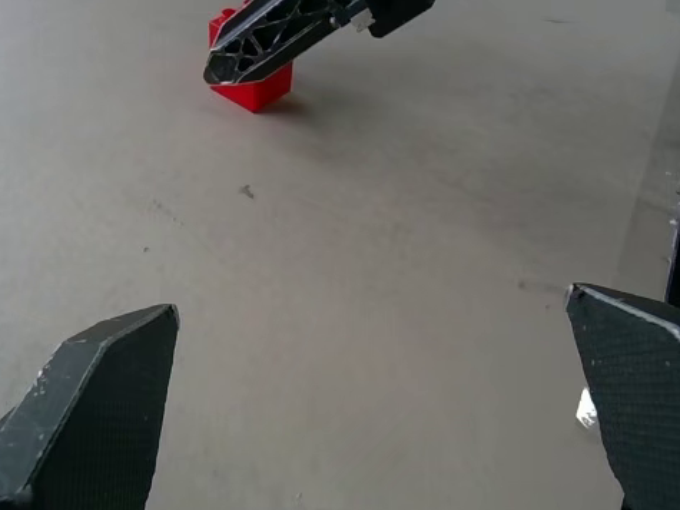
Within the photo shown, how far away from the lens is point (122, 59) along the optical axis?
29.3 cm

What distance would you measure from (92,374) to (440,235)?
18.8 centimetres

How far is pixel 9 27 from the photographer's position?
30.2cm

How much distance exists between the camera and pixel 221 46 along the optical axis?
0.264 m

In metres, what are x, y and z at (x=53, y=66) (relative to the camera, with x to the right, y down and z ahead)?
(-0.144, -0.095, 0.283)

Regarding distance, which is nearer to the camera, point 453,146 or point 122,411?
point 122,411

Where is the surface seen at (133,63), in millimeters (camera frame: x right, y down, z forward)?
(-106, -98, 292)

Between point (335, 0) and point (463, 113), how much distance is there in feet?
0.327

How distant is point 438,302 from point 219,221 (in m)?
0.093

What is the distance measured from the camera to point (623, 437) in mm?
84

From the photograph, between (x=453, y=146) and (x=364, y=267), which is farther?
(x=453, y=146)

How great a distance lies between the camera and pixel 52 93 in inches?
10.58

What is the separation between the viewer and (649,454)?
7.7 cm

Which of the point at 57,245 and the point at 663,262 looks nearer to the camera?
the point at 57,245

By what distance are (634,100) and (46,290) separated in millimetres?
323

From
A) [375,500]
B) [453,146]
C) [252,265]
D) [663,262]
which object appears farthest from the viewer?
[453,146]

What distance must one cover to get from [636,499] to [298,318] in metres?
0.135

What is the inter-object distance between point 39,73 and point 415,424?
0.809ft

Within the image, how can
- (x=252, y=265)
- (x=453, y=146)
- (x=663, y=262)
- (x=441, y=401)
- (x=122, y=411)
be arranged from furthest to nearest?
(x=453, y=146)
(x=663, y=262)
(x=252, y=265)
(x=441, y=401)
(x=122, y=411)

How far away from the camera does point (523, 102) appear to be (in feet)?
1.045

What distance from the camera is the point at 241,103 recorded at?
0.280m

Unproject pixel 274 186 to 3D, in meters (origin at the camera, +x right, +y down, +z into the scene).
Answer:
(-0.029, -0.029, 0.246)

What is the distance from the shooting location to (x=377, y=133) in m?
0.281
